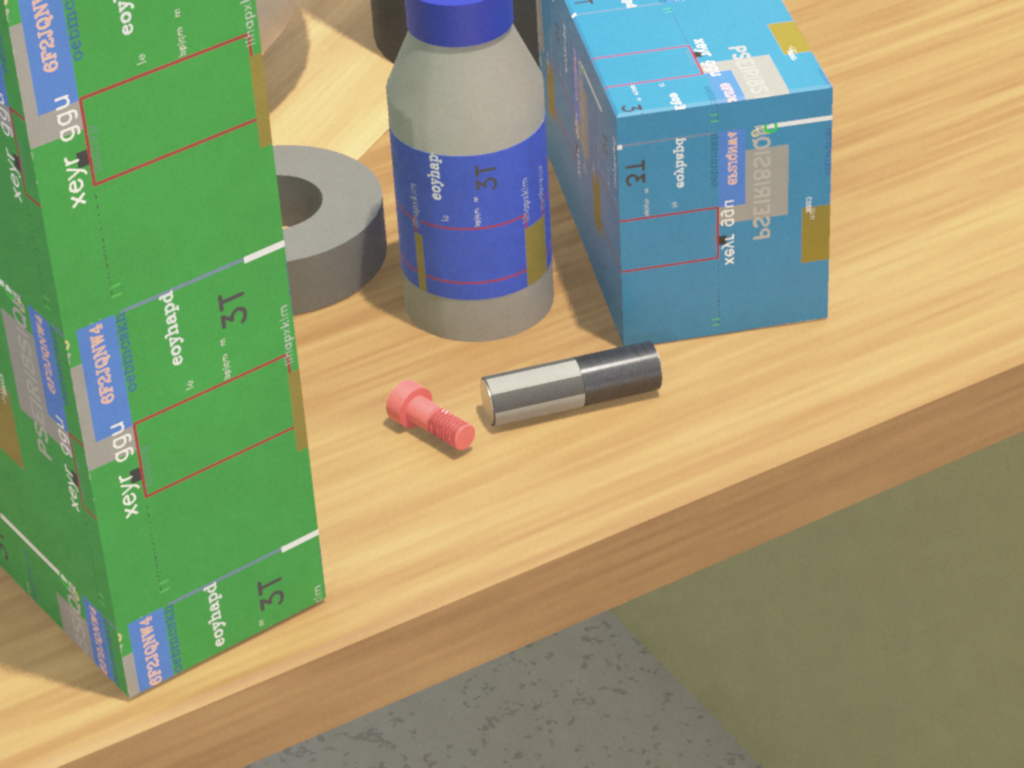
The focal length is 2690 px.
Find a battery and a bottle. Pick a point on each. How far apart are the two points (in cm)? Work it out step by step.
Battery: at (571, 383), depth ≈ 75.5 cm
Bottle: at (470, 172), depth ≈ 75.9 cm
Offset across the image ≈ 6.6 cm
Depth offset = 75.9 - 75.5 = 0.4 cm
Distance = sqrt(offset across the image^2 + depth offset^2) = sqrt(6.6^2 + 0.4^2) = 6.6 cm
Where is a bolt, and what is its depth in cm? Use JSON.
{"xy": [427, 414], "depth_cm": 75.0}
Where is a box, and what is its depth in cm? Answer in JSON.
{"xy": [691, 160], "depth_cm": 75.3}
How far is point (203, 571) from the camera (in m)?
0.668
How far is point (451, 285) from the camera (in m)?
0.783
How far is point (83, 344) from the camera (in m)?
0.612
